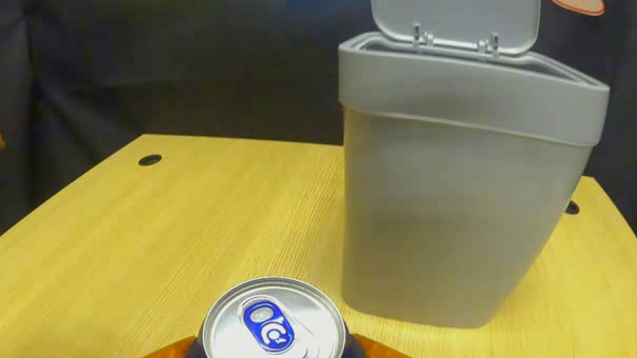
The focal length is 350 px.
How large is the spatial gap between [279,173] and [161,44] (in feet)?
1.390

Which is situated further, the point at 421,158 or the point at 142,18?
the point at 142,18

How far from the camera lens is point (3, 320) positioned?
24.5 cm

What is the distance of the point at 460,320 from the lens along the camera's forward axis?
0.293 metres

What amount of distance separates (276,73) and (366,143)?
1.482ft

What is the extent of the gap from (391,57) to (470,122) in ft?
0.214

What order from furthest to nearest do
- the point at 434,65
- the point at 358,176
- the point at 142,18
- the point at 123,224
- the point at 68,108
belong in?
the point at 68,108 > the point at 142,18 > the point at 123,224 > the point at 358,176 > the point at 434,65

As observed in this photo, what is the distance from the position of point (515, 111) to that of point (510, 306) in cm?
28.5

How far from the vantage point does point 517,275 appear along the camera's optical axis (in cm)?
24.7

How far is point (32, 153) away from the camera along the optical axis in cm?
77.0

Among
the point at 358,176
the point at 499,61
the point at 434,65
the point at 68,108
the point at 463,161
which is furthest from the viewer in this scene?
the point at 68,108

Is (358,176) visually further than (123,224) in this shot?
No

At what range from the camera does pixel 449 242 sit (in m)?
0.248

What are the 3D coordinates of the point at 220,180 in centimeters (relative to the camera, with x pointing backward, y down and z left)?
(-56.5, 0.2, 17.1)

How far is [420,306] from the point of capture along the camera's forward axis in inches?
11.63

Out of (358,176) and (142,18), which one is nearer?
(358,176)

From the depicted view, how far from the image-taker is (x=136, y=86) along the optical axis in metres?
0.687

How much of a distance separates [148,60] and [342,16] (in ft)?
1.451

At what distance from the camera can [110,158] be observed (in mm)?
659

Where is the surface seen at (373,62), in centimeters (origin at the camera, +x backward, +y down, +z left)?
(-18.9, -8.0, -3.5)

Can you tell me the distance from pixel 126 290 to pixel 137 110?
57.5 cm

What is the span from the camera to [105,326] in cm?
27.8

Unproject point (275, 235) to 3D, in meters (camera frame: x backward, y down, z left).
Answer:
(-0.436, 0.086, 0.057)
